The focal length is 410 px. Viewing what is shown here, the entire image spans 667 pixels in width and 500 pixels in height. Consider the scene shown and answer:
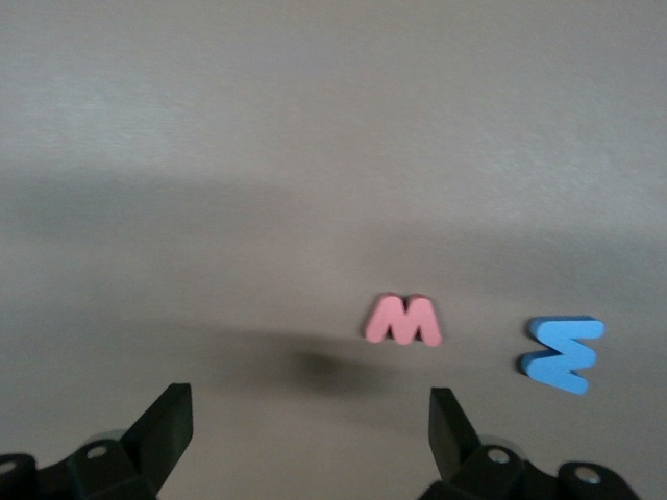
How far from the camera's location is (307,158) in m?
0.188

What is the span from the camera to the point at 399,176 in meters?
0.189

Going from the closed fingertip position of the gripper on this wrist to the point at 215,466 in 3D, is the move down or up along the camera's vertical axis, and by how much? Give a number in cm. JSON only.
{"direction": "down", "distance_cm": 5.2}

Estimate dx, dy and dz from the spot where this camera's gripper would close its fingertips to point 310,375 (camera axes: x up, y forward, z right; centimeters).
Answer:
(0.0, 4.2, -0.3)

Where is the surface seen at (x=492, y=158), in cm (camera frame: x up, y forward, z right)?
(4.4, 18.7, 7.2)

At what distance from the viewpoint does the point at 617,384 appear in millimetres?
204

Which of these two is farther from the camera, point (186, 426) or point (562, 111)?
point (562, 111)

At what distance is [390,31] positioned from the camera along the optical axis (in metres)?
0.179

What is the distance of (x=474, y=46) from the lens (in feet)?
0.587

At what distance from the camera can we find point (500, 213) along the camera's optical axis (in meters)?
0.191

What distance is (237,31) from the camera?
0.590ft

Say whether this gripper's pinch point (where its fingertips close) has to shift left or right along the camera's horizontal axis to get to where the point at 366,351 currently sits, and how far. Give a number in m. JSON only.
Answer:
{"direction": "right", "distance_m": 0.025}

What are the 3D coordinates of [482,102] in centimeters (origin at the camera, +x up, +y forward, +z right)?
(6.9, 18.3, 6.6)

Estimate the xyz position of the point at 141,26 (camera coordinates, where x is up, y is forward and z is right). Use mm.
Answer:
(103, 180, -88)

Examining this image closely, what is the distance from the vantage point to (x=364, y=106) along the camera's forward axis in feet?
0.603

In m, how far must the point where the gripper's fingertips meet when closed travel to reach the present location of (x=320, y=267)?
0.065

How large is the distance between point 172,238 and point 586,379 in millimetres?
214

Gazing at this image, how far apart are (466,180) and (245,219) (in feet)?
0.347

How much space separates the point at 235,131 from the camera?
0.187 meters

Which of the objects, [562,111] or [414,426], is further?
[414,426]

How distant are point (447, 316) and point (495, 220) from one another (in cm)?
5.2

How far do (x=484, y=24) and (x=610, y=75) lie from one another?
6.1cm

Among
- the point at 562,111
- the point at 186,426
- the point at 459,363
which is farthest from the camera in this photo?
the point at 459,363

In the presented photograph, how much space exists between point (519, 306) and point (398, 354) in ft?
0.210

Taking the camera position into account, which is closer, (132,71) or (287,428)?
(132,71)

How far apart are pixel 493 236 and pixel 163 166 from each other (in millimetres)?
161

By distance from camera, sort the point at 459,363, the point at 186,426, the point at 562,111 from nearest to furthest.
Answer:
the point at 186,426
the point at 562,111
the point at 459,363
